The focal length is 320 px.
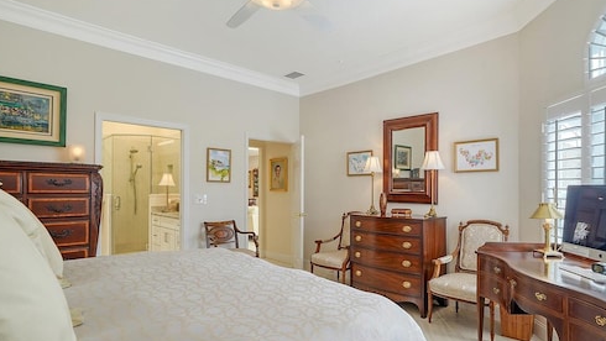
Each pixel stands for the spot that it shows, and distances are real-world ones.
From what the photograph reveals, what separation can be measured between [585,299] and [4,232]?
2016 mm

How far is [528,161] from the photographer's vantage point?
2.75 meters

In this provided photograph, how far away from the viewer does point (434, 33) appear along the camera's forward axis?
3381 millimetres

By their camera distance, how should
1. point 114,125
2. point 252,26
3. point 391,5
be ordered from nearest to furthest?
point 391,5, point 252,26, point 114,125

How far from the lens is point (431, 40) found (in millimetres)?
3516

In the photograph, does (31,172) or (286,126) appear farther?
(286,126)

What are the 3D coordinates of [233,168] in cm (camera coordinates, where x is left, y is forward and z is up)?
(93, 462, 2)

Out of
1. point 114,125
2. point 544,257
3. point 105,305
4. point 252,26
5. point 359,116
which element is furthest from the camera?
point 114,125

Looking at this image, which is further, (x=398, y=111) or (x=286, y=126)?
(x=286, y=126)

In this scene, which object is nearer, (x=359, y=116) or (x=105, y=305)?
(x=105, y=305)

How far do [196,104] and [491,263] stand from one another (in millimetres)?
3793

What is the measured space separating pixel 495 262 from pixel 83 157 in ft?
12.7

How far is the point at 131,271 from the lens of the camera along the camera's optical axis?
6.07 ft

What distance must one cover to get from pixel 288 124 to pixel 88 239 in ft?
10.1

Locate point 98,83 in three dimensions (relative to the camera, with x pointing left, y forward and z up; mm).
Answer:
(2124, 3726, 910)

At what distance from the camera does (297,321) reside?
1.11 m

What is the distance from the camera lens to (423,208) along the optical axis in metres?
3.69

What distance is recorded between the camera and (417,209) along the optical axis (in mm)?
3744

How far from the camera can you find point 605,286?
136 cm

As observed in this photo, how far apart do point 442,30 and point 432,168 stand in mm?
1448

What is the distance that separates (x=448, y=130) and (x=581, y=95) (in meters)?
1.41

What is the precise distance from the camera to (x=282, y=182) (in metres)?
5.59

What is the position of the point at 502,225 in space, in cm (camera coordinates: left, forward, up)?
(-200, 300, -55)
